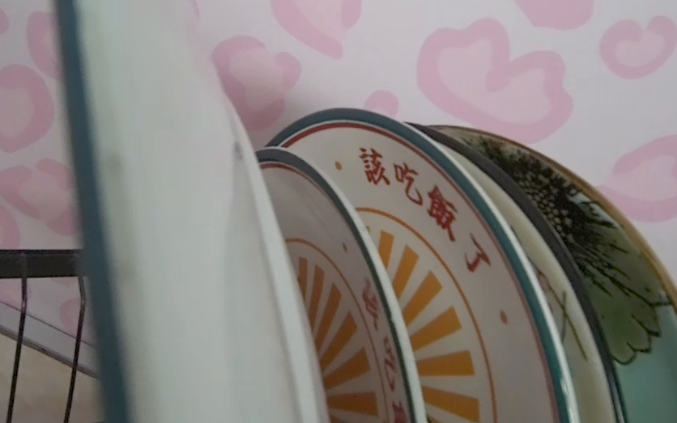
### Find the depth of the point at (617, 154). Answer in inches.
Roughly 14.7 inches

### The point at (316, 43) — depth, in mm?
Roughly 347 millimetres

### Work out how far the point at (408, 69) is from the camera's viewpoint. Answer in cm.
Roughly 35.3 centimetres

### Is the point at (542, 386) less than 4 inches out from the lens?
Nope

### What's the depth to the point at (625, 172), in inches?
Roughly 14.9 inches

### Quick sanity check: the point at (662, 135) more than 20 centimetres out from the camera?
Yep

